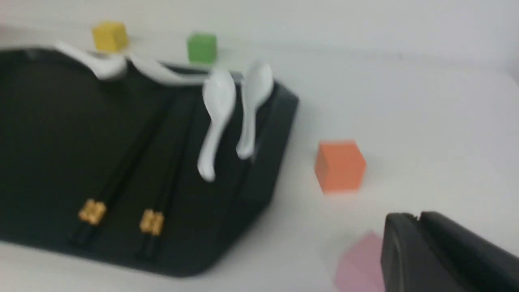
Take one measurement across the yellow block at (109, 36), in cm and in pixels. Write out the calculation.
Physical span ≈ 4.8 cm
Opposite edges: (94, 40), (126, 33)
Span in the image = sqrt((126 - 94)^2 + (40 - 33)^2) = 33 px
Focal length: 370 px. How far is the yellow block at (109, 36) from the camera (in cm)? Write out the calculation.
Depth = focal length * physical span / span in the image = 370 * 4.8 / 33 = 53.8 cm
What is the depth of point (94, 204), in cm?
30.8
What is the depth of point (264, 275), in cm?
26.7
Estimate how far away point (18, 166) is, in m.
0.341
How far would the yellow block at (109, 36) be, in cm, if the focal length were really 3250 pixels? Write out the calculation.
Depth = focal length * physical span / span in the image = 3250 * 4.8 / 33 = 472.7 cm
